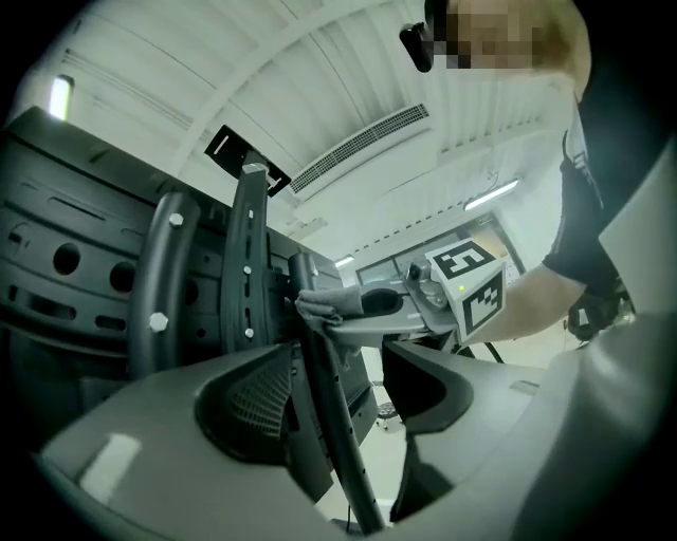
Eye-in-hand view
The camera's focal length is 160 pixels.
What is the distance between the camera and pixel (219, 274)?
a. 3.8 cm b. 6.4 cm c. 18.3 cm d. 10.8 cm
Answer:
c
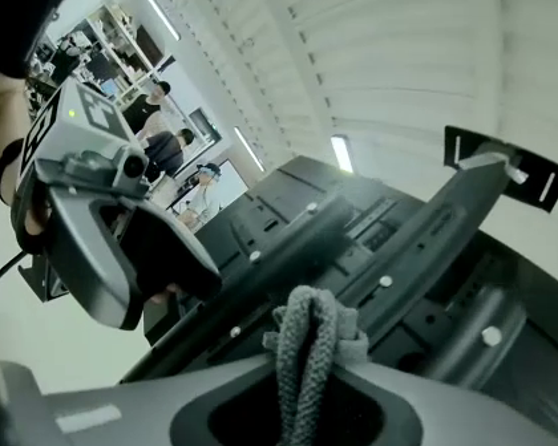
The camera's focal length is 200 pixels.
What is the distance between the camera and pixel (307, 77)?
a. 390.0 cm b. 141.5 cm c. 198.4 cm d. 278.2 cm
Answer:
c
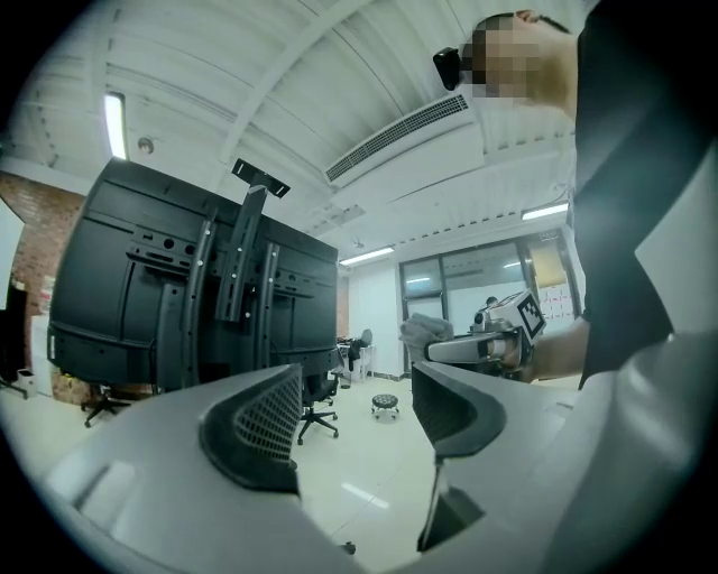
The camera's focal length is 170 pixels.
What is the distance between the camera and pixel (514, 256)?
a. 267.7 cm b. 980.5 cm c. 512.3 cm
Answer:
a
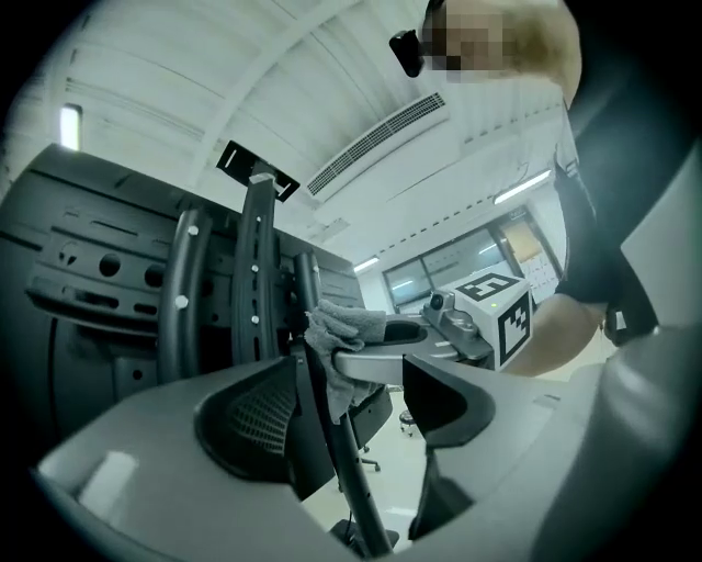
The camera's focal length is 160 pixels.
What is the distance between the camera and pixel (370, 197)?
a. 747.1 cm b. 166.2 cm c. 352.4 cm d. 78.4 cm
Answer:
b
